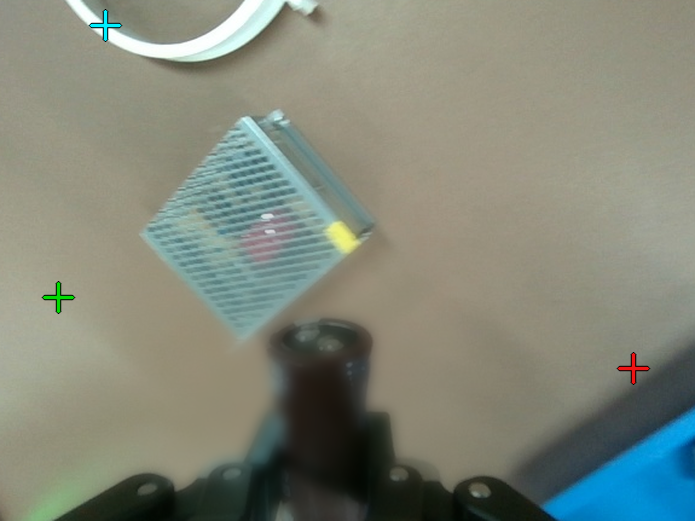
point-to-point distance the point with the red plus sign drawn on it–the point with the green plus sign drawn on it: 43.9 centimetres
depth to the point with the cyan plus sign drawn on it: 29.4 centimetres
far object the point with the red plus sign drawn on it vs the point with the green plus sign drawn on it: The point with the green plus sign drawn on it
